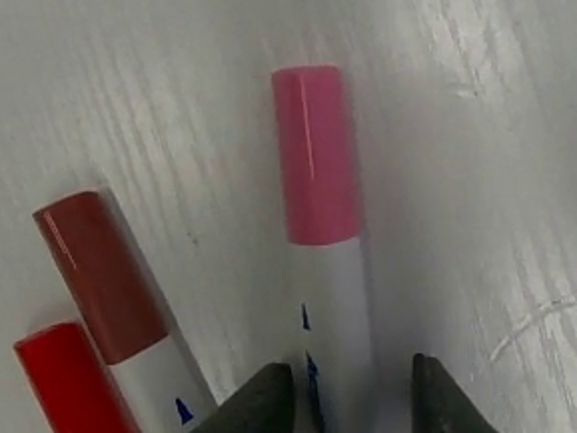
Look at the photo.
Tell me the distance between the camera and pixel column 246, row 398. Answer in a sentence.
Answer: The range from the camera to pixel column 246, row 398 is 120 millimeters.
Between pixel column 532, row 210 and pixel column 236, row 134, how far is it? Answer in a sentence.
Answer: Going straight from pixel column 236, row 134 to pixel column 532, row 210 covers 55 millimeters.
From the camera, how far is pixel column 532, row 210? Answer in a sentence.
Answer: From the viewpoint of this photo, pixel column 532, row 210 is 140 millimeters away.
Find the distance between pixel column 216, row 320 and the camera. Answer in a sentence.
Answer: The camera's distance to pixel column 216, row 320 comes out to 149 millimeters.
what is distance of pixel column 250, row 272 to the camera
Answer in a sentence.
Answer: From the lens, pixel column 250, row 272 is about 147 millimeters away.
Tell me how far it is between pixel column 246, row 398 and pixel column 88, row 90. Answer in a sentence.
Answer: The straight-line distance between pixel column 246, row 398 and pixel column 88, row 90 is 64 millimeters.
